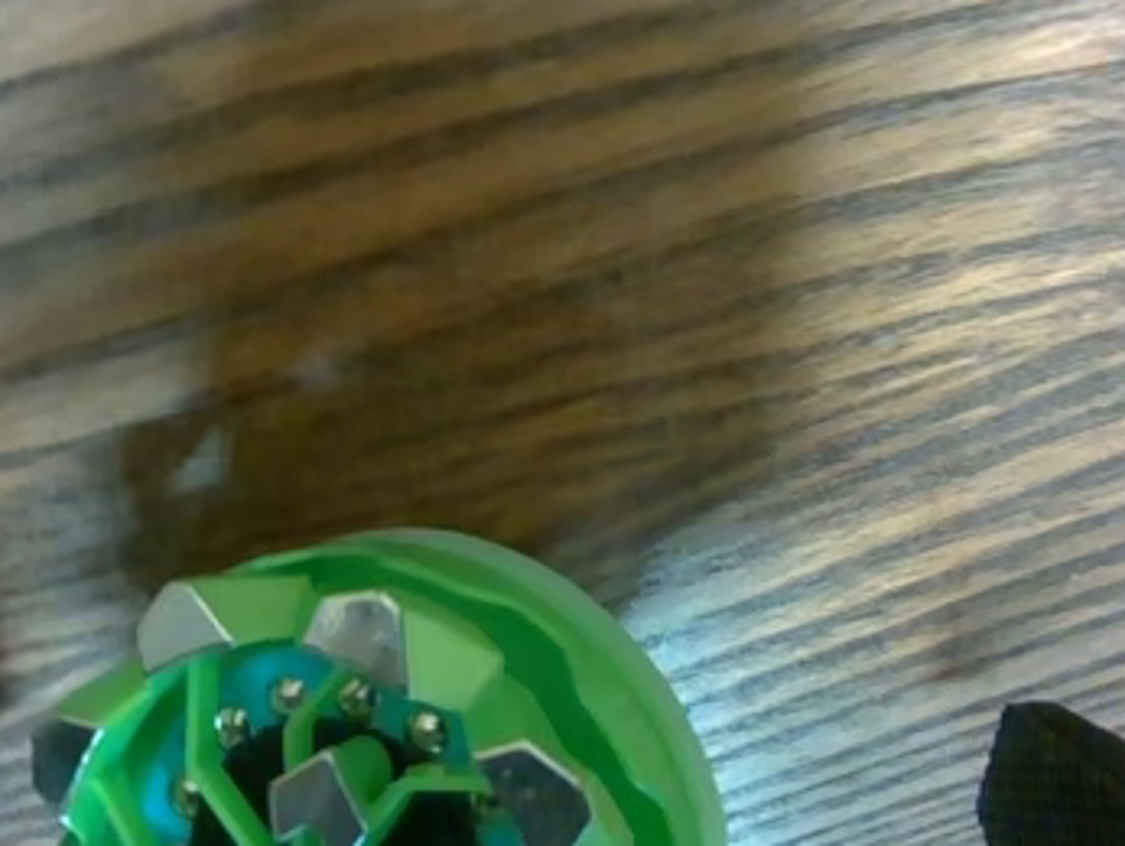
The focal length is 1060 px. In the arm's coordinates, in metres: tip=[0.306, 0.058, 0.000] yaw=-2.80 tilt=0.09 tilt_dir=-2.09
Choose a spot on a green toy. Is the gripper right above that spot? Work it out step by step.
Green toy: at (369, 736)
Going straight down, the gripper lands at: (460, 690)
Offset right in the image: about -0.007 m
Offset up in the image: about 0.016 m, after correcting for the viewing angle (in raw pixels, the point is below the landing spot)
Image right, in the arm's axes = (cos(yaw), sin(yaw)) = (cos(-2.80), sin(-2.80)) = (-0.942, -0.335)
Image up, in the arm's axes = (-sin(yaw), cos(yaw)) = (0.335, -0.942)
Move = offset right * image right + offset up * image up = -0.007 * (-0.942, -0.335) + 0.016 * (0.335, -0.942) = (0.012, -0.013) m
Goal = tip + move = (0.306, 0.058) + (0.012, -0.013) = (0.318, 0.045) m
Length of the move = sqrt(0.012^2 + (-0.013)^2) = 0.018 m
Lined up (within 0.02 m)? 0.018 < 0.02, so yes
